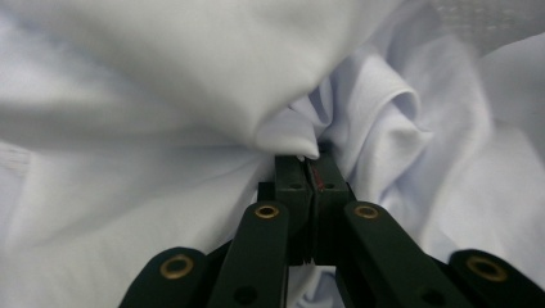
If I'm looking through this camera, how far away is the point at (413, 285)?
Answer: Its depth is about 5 cm.
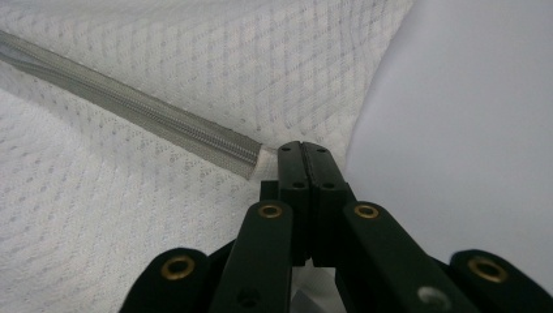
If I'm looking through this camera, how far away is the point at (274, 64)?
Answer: Its depth is about 12 cm.
